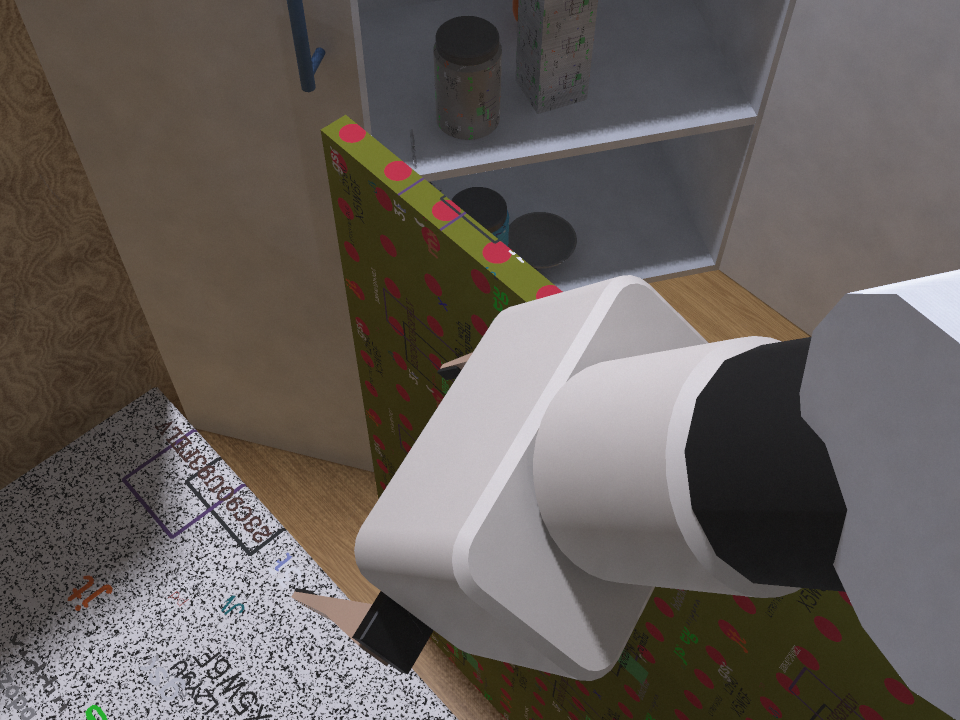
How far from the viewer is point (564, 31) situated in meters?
1.252

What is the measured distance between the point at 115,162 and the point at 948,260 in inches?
35.89

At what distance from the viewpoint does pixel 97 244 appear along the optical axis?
581 mm

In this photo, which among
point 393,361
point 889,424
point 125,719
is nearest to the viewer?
point 889,424

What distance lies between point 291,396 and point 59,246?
736 millimetres

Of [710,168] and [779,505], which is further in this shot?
[710,168]

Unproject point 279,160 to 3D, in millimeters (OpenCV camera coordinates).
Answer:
(-175, -174, 955)

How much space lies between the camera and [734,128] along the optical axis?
141.6 cm

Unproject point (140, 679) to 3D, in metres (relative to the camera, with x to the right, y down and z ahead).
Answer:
(-0.182, 0.171, 0.585)

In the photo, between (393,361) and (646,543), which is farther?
(393,361)

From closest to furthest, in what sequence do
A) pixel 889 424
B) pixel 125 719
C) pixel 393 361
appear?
pixel 889 424 < pixel 125 719 < pixel 393 361

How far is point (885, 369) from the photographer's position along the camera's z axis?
161 millimetres

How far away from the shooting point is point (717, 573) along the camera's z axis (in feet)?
0.722

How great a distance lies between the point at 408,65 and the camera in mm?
1392

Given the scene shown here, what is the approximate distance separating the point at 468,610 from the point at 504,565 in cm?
1.7

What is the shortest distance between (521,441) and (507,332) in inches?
2.27

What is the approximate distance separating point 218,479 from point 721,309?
1033 mm

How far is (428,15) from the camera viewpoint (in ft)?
4.752

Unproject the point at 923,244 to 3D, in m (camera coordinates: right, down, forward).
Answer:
(0.515, -0.134, 1.271)

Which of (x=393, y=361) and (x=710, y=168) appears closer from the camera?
(x=393, y=361)

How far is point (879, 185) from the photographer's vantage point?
1.269 meters

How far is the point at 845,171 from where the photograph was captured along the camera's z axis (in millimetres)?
1295

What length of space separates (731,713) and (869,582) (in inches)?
22.97
